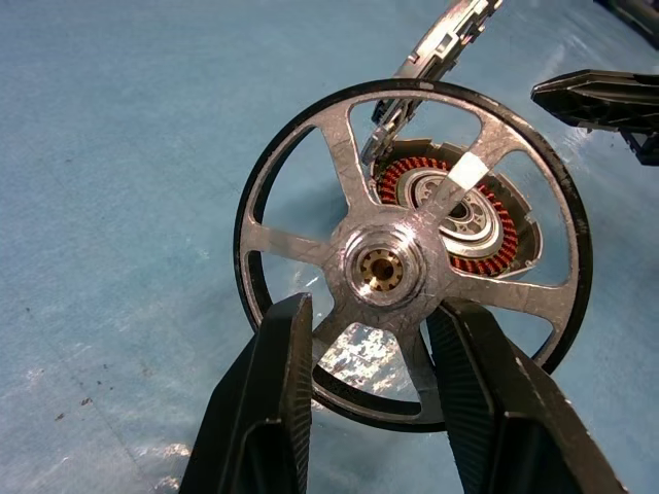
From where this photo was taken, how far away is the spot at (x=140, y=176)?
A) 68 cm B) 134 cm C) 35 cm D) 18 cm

D

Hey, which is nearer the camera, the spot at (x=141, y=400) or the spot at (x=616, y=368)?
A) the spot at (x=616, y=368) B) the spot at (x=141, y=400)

B

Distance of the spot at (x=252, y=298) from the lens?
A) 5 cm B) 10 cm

B

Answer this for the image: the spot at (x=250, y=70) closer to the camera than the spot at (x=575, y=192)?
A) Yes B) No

B

